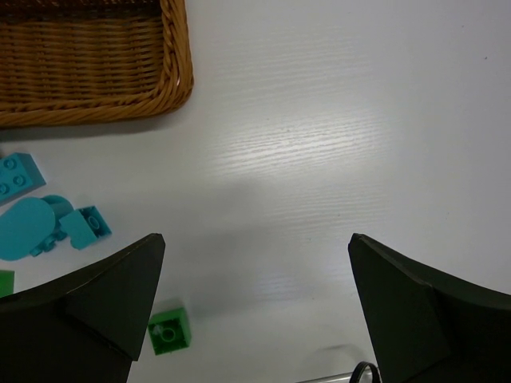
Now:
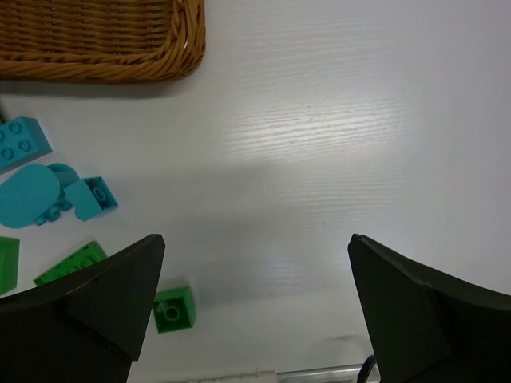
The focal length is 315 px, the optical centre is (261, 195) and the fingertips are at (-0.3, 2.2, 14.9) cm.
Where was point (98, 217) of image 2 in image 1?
[93, 245]
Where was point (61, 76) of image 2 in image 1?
[65, 122]
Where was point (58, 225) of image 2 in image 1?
[54, 255]
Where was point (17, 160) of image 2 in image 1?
[13, 194]
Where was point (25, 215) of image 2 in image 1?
[21, 247]
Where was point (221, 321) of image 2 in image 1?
[216, 339]
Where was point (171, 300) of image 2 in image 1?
[167, 321]
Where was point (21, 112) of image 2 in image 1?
[16, 149]
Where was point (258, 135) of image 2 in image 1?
[242, 159]
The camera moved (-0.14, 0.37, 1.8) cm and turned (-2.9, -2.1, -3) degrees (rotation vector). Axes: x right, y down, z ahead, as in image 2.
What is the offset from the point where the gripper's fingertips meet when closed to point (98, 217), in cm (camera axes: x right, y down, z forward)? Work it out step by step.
In image 1: (93, 245)
Lens distortion: small
Corrected for the turn = (93, 245) rotated by (2.9, 2.1, 3) degrees = (107, 220)
Disparity in x = 107 - 98 = 9 px, too small to triangulate
Depth by eye: about 28.5 cm
Right of the camera: about -14.9 cm
Down from the camera: about 2.0 cm
Offset = (right, down, depth) - fingertips = (-14.9, 2.0, 28.5) - (-0.3, 2.2, 14.9) = (-14.6, -0.2, 13.6) cm
Between the fingers? no
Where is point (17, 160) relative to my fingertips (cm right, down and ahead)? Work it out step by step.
In image 1: (13, 194)
Lens distortion: small
Corrected for the turn = (13, 194) rotated by (2.9, 2.1, 3) degrees = (31, 166)
Disparity in x = 31 - 17 = 14 px
Pixels from centre = 31 - 261 = -230 px
Depth = (focal length * move right - pixels from centre * move ahead) / disparity = (315 * (-0.14) - (-230) * 1.8) / 14 = (-44.1 - (-414)) / 14 = 369.9 / 14 = 26.4 cm
Right of the camera: about -20.7 cm
Down from the camera: about -2.9 cm
Offset = (right, down, depth) - fingertips = (-20.7, -2.9, 26.4) - (-0.3, 2.2, 14.9) = (-20.4, -5.1, 11.5) cm
Between the fingers? no
